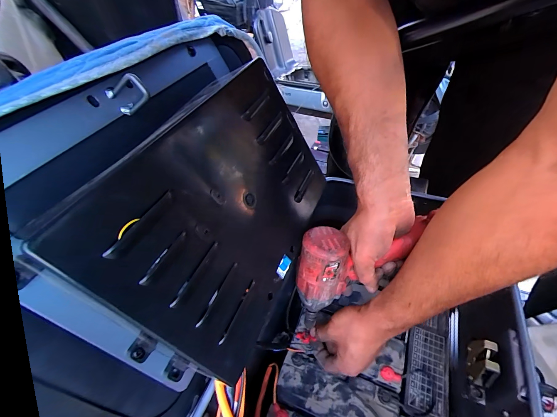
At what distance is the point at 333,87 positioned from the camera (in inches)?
12.37

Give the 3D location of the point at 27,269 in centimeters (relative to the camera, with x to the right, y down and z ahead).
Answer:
(-17.3, 4.2, 18.3)

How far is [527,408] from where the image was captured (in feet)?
0.832

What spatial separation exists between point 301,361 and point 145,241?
34.5 centimetres

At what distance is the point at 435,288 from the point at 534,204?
0.375 feet

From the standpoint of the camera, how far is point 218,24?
0.346m

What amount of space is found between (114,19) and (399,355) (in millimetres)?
916

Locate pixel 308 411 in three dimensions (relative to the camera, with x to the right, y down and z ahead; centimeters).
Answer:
(4.3, 29.1, 37.9)

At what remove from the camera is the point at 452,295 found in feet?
0.859

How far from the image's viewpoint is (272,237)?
0.294 meters

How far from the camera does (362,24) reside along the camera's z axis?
288 millimetres

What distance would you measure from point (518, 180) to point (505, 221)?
3.5 cm

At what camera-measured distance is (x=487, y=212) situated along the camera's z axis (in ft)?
0.730

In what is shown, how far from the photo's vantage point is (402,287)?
0.301 m

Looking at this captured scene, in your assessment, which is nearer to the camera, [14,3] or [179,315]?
[179,315]

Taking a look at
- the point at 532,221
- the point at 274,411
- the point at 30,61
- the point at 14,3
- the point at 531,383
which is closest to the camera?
the point at 532,221

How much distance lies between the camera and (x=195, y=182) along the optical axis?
22.0cm

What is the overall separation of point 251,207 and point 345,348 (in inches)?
9.26

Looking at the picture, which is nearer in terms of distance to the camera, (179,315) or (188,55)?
(179,315)

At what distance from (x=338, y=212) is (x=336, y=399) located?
12.03 inches

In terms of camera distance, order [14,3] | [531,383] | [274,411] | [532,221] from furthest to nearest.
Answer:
1. [14,3]
2. [274,411]
3. [531,383]
4. [532,221]

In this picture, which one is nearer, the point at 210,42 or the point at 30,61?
the point at 210,42

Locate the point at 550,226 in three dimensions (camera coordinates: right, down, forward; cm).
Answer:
(19.4, 1.3, 18.9)
